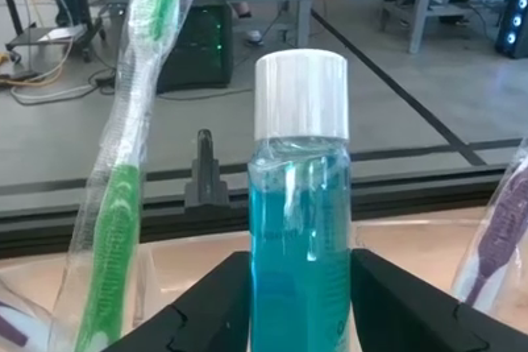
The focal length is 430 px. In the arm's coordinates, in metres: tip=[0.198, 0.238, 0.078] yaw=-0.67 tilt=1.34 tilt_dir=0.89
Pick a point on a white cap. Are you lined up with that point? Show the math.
White cap: at (302, 75)
Where the gripper would land if it went straight down: (304, 266)
Offset right in the image ≈ -0.003 m
Offset up in the image ≈ 0.013 m
Image right, in the arm's axes = (cos(yaw), sin(yaw)) = (cos(-0.67), sin(-0.67)) = (0.784, -0.621)
Image up, in the arm's axes = (-sin(yaw), cos(yaw)) = (0.621, 0.784)
Move = offset right * image right + offset up * image up = -0.003 * (0.784, -0.621) + 0.013 * (0.621, 0.784) = (0.006, 0.012) m
Target = tip + move = (0.198, 0.238) + (0.006, 0.012) = (0.204, 0.250) m
Distance to move = sqrt(0.006^2 + 0.012^2) = 0.013 m
Lined up (within 0.02 m)? 0.013 < 0.02, so yes
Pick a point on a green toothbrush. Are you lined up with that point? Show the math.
Green toothbrush: at (154, 4)
Where the gripper would land if it went straight down: (304, 266)
Offset right in the image ≈ -0.043 m
Offset up in the image ≈ 0.050 m
Image right, in the arm's axes = (cos(yaw), sin(yaw)) = (cos(-0.67), sin(-0.67)) = (0.784, -0.621)
Image up, in the arm's axes = (-sin(yaw), cos(yaw)) = (0.621, 0.784)
Move = offset right * image right + offset up * image up = -0.043 * (0.784, -0.621) + 0.050 * (0.621, 0.784) = (-0.003, 0.066) m
Target = tip + move = (0.198, 0.238) + (-0.003, 0.066) = (0.195, 0.304) m
Distance to move = sqrt((-0.003)^2 + 0.066^2) = 0.066 m
Lined up (within 0.02 m)? 0.066 >= 0.02, so no
